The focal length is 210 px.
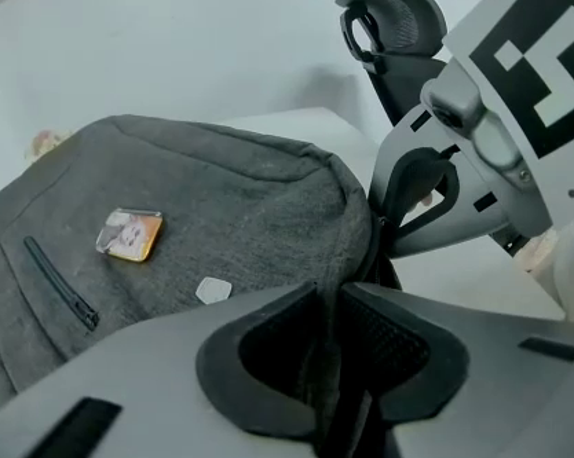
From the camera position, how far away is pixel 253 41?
47.2cm

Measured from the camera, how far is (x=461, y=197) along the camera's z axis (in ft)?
0.308

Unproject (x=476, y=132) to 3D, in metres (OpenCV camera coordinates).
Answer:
(0.088, -0.041, 0.064)

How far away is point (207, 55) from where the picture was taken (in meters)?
0.473

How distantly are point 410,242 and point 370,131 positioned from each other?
2.846ft

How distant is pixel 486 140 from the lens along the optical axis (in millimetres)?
61

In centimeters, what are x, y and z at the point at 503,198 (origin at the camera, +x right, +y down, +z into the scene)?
(11.0, -0.9, 7.2)

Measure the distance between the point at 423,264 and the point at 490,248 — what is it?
8.1 centimetres

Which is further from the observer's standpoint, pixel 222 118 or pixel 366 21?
pixel 222 118

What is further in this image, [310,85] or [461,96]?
[310,85]

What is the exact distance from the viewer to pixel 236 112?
627 millimetres

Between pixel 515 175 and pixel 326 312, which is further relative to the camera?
pixel 326 312

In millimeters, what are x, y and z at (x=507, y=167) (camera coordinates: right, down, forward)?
(96, -22, 57)

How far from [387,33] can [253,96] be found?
466 mm

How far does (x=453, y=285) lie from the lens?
14.4cm

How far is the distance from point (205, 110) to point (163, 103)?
138 millimetres

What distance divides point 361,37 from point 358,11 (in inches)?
14.69

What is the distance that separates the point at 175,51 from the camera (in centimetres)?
44.2

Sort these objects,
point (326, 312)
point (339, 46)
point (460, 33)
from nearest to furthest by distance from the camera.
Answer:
point (460, 33), point (326, 312), point (339, 46)

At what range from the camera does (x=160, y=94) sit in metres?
0.520

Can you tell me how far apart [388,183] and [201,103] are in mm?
669

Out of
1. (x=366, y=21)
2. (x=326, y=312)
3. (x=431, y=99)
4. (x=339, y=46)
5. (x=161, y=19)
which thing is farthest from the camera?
(x=339, y=46)

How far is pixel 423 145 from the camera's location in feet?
0.351
